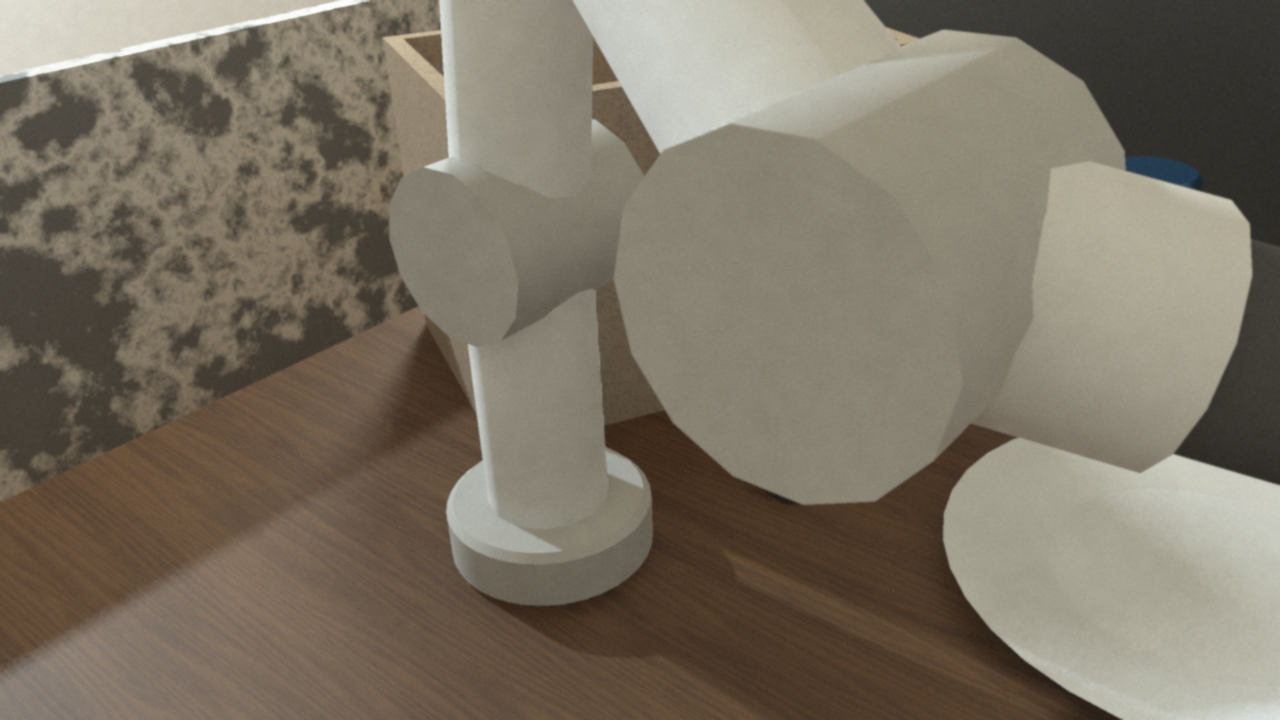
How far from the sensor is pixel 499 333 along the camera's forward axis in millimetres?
488

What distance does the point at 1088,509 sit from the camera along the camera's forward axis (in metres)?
0.61

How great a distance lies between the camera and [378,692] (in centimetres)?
51.9

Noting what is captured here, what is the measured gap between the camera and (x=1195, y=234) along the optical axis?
0.23m

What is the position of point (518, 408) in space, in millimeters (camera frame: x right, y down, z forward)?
(-59, 24, 532)

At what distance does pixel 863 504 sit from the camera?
2.074 feet

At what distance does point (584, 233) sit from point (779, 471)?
0.882 ft

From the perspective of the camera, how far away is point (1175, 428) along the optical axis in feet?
0.75

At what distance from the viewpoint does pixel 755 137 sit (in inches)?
8.26

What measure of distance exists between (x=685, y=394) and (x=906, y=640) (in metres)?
0.34

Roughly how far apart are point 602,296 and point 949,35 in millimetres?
419

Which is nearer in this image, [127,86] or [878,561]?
[878,561]

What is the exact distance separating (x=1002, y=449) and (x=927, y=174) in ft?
1.57

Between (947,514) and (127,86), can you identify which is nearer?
(947,514)

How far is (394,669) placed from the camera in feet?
1.74

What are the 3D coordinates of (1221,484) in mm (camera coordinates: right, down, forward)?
(332, 71, 625)

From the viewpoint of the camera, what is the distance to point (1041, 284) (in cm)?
22.3

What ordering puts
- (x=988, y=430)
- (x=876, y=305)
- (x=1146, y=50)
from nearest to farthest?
(x=876, y=305) < (x=988, y=430) < (x=1146, y=50)

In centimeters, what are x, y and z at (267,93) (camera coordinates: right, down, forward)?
(-30.7, -22.0, 90.2)

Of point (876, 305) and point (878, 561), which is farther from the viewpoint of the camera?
point (878, 561)

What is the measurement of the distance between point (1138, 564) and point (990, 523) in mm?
76

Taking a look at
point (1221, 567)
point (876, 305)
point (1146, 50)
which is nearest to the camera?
point (876, 305)

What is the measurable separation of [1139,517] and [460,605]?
14.72 inches
